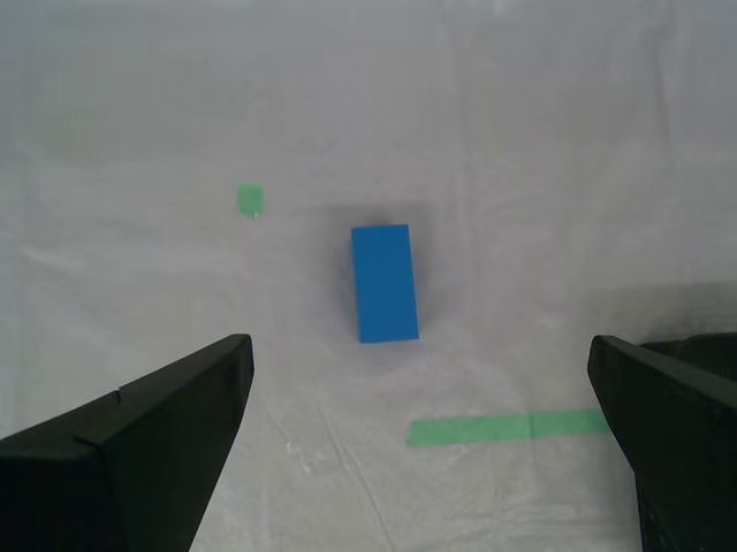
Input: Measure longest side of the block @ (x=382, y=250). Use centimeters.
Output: It's about 7.8cm long.
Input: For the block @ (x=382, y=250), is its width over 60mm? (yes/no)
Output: no
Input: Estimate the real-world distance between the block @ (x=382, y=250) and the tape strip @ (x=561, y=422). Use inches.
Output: My estimate is 7.4in.
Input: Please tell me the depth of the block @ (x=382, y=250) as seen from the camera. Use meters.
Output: Estimated at 0.306m.
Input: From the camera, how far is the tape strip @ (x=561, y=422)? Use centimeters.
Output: Its depth is about 34.0cm.
